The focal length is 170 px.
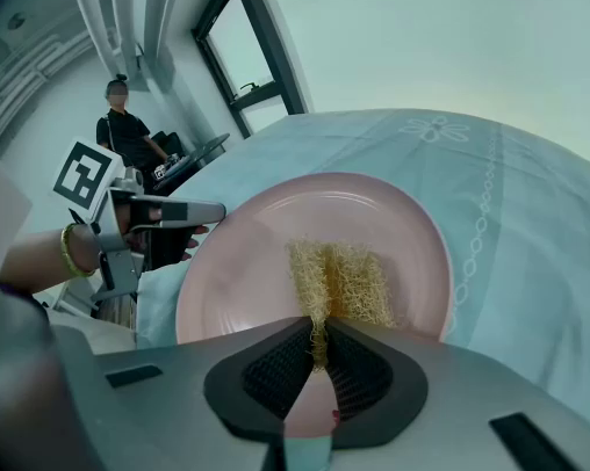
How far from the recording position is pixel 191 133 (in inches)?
76.40

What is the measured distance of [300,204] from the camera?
226 mm

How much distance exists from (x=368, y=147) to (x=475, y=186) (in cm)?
19.3

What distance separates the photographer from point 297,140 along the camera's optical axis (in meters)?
0.44

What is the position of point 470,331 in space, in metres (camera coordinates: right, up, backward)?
(0.122, -0.070, -0.079)

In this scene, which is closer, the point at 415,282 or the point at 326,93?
the point at 415,282

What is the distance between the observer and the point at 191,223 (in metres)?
0.19

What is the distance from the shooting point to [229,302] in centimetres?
17.6

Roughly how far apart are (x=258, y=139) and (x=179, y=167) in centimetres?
95.1

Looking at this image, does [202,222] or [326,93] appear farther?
[326,93]

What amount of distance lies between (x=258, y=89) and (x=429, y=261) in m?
1.53

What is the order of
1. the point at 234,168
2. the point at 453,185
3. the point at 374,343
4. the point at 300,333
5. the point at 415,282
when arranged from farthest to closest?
the point at 234,168 → the point at 453,185 → the point at 415,282 → the point at 300,333 → the point at 374,343

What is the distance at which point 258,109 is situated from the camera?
4.264 ft

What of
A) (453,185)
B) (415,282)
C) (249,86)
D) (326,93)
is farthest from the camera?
(249,86)

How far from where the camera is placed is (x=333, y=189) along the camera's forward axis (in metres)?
0.20

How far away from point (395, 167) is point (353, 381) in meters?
0.26

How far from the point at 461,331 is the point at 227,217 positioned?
273 mm

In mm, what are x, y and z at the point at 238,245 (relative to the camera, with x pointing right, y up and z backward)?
(-72, -13, -222)

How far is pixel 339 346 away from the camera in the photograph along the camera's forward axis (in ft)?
0.27

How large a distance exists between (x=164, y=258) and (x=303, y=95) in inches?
46.71

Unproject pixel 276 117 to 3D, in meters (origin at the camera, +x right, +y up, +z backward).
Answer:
(-0.160, 0.907, -1.214)

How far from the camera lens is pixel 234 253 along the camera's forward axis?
0.22 metres

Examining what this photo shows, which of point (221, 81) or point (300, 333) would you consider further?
point (221, 81)
